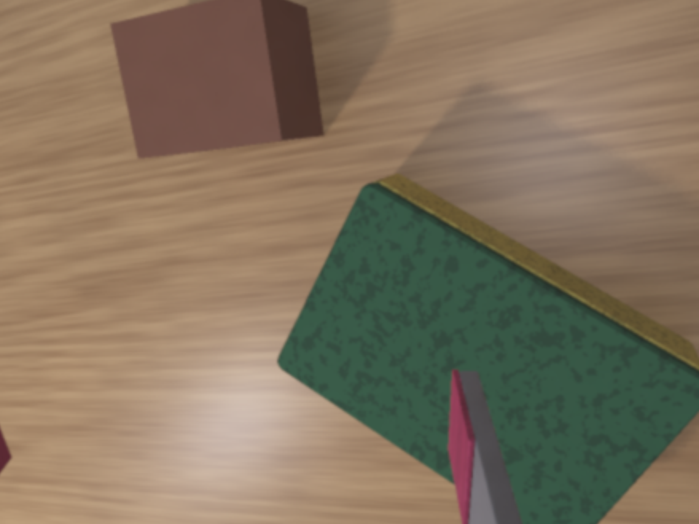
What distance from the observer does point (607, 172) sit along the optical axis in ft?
0.569

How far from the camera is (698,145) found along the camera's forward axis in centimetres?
16.3

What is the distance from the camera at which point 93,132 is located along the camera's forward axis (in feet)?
0.778

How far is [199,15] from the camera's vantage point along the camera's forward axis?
17.3 centimetres

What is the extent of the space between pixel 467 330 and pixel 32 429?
0.242 metres

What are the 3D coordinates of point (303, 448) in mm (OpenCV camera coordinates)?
(-19, 77, 239)

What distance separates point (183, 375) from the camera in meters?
0.252

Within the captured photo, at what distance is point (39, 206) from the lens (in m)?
0.257

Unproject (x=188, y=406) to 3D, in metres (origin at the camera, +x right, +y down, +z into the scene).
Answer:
(-0.071, 0.064, 0.255)

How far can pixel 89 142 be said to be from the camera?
239mm

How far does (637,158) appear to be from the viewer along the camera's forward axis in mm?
170
